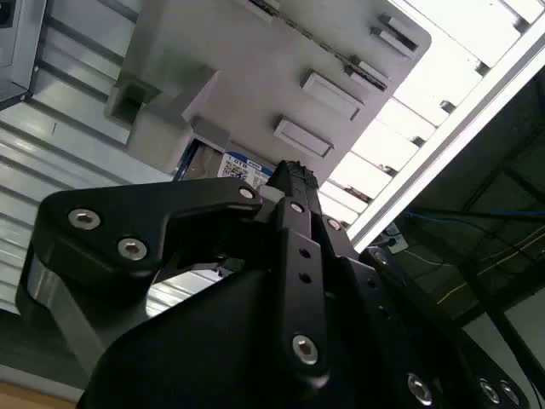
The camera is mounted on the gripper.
Could you estimate how far the spot at (306, 21) is from the camera? (in cm) ~27.1 centimetres
which of the spot at (107, 213) and the spot at (249, 43) does the camera see from farther away the spot at (249, 43)
Give the depth of the disk label relative to the camera. (in cm) ~29.9 centimetres
